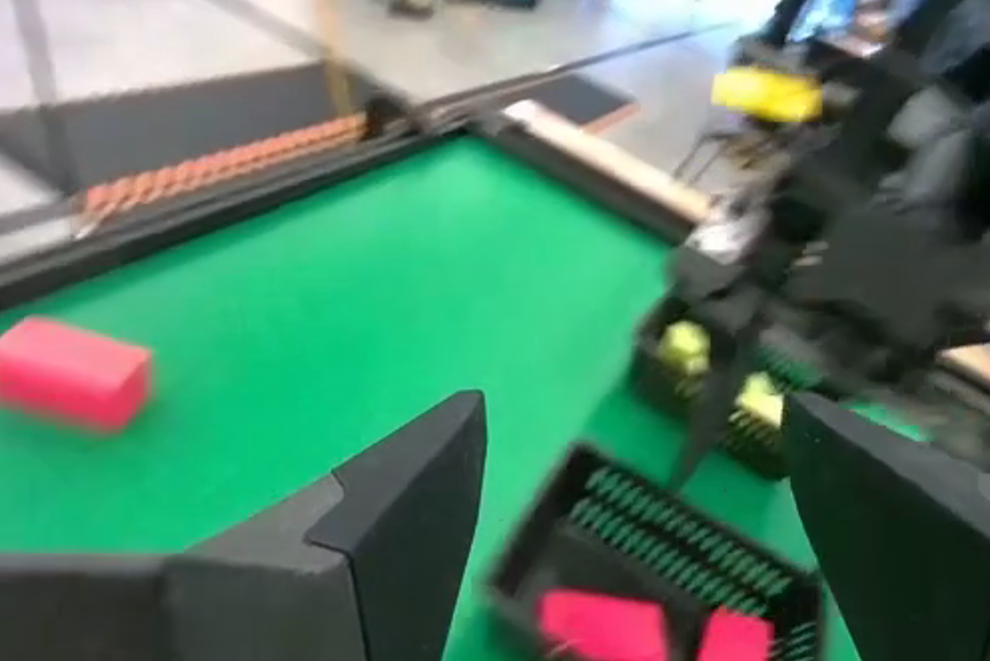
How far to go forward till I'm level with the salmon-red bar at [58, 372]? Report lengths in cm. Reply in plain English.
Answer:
About 18.9 cm, forward only.
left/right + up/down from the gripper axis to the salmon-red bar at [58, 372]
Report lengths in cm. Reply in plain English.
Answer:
The in-plane displacement from the gripper axis to the salmon-red bar at [58, 372] amounts to 26.4 cm left and 8.0 cm down.
